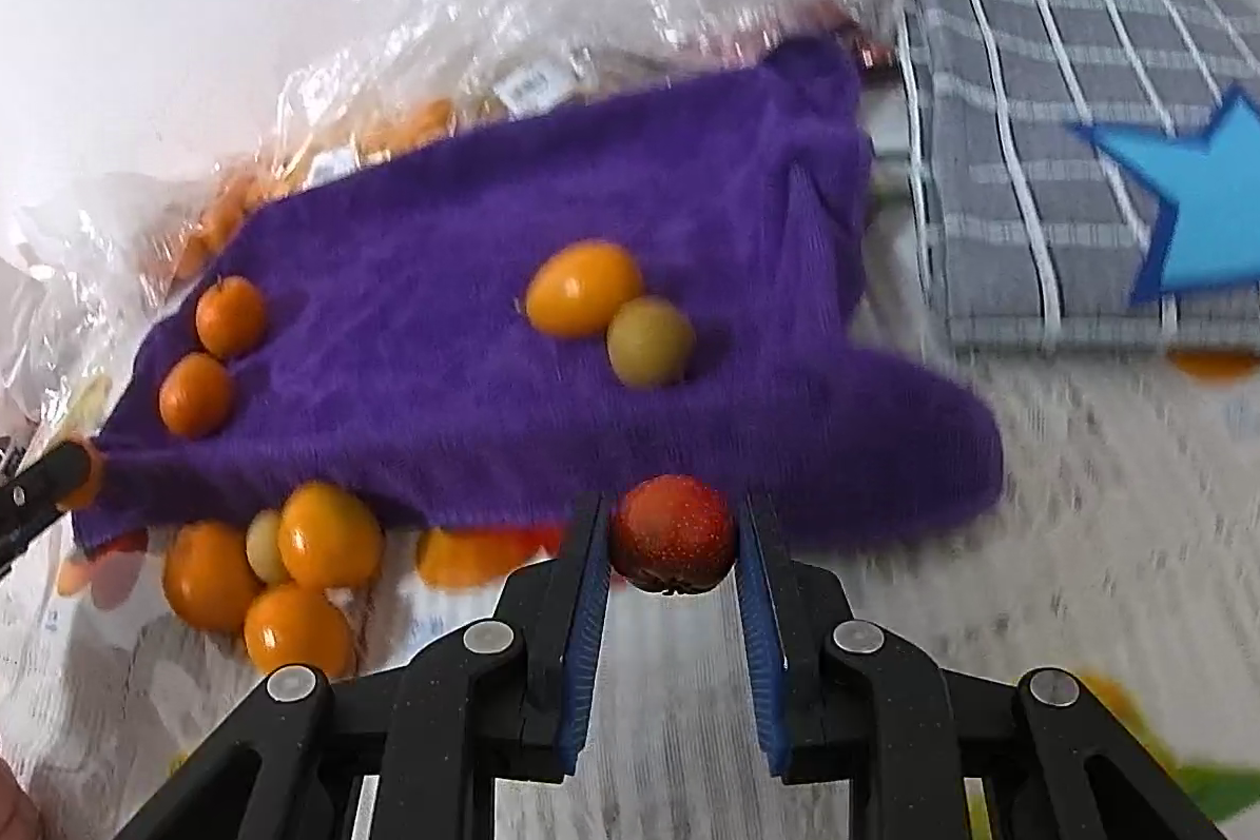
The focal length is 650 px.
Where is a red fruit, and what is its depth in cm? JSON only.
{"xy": [674, 532], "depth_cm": 10.8}
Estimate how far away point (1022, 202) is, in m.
0.198
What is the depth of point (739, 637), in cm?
14.5
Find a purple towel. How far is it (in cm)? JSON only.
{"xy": [399, 375], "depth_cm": 24.3}
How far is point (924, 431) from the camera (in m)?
0.142
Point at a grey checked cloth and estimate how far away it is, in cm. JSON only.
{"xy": [1038, 23], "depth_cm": 25.2}
